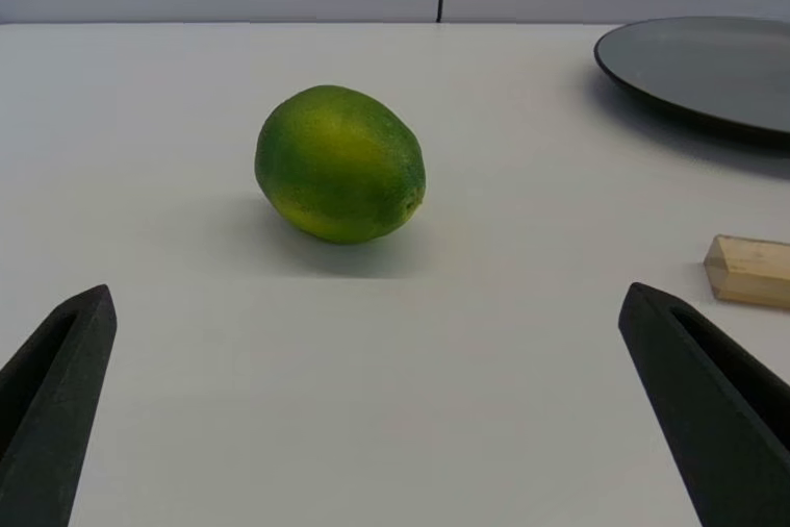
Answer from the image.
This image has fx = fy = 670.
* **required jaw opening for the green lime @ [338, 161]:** 8 centimeters
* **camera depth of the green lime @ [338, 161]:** 28 centimeters
